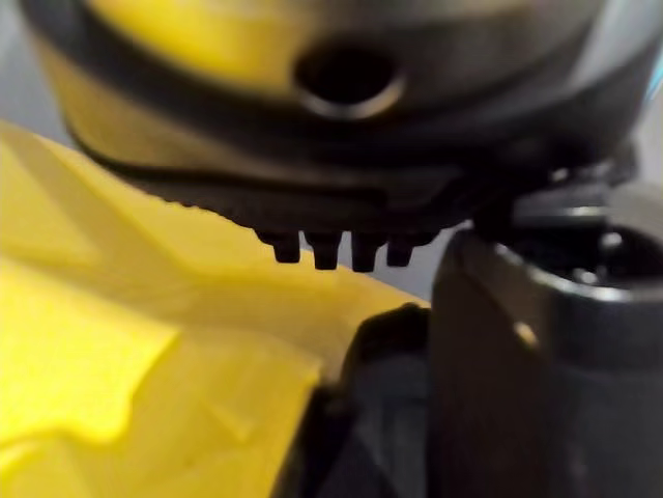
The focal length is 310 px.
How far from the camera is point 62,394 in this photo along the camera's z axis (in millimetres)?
129

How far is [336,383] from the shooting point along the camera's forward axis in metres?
0.12

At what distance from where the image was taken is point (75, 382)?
0.13 m

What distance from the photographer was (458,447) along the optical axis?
6.2 cm

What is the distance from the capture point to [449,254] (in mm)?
62

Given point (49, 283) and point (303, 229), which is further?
point (49, 283)

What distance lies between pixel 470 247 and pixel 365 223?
0.03 metres

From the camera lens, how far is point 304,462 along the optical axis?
119 mm

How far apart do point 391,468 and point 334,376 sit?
0.205ft

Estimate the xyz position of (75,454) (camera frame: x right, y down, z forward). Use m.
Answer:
(-0.103, 0.070, 0.116)

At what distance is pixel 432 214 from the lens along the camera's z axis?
66 millimetres

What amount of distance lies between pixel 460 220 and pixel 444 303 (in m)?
0.02

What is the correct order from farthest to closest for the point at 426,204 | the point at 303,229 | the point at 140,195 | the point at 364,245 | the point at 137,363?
the point at 140,195, the point at 137,363, the point at 364,245, the point at 303,229, the point at 426,204

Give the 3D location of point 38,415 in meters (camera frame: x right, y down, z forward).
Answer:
(-0.121, 0.057, 0.120)

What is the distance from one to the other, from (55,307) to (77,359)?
36 mm

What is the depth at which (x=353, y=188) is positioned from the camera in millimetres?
61

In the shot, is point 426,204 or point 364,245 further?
point 364,245

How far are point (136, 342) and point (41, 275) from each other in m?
0.07

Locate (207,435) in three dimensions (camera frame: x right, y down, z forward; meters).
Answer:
(-0.064, 0.076, 0.143)

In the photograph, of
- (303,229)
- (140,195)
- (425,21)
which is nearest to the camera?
(425,21)

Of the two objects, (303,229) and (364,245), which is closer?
(303,229)

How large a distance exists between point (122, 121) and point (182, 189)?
1.6 cm

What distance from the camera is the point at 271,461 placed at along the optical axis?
0.418 ft
